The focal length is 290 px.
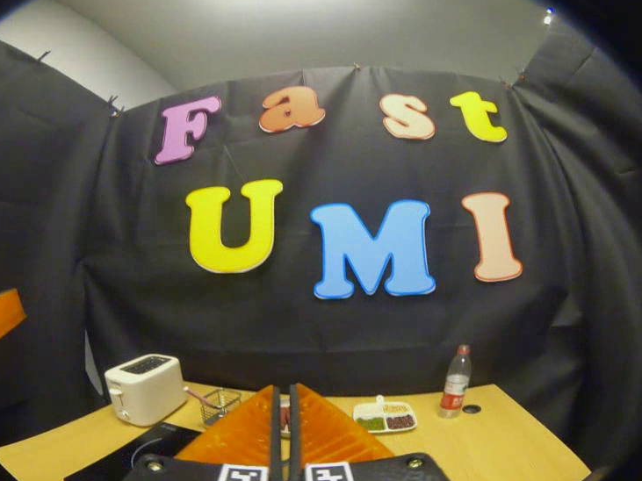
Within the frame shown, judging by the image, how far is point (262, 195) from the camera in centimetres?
88.4

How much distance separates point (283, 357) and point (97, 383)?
2.549 ft

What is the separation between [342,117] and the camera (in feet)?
3.054

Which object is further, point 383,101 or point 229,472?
point 383,101

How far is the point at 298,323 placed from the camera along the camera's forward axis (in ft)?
2.627

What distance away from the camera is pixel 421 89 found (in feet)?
3.032

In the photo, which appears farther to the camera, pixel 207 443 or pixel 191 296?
pixel 191 296

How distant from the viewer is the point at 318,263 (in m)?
0.831

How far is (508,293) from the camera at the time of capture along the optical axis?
2.428 feet

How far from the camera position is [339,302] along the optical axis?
31.63 inches

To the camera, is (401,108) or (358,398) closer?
(358,398)

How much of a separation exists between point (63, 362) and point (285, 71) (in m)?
1.639

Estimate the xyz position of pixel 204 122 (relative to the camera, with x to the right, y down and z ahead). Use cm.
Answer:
(-42.8, -53.7, 94.6)

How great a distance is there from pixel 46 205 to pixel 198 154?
701 millimetres

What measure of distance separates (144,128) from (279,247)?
0.838m

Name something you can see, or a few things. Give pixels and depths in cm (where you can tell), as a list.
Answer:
- white toaster (145, 388): 46.2 cm
- cooktop (127, 467)
- small wire basket (220, 404)
- table (505, 467)
- bottle (457, 381): 56.4 cm

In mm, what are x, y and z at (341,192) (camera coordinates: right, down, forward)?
(65, -169, 870)

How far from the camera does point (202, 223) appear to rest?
87.1 centimetres
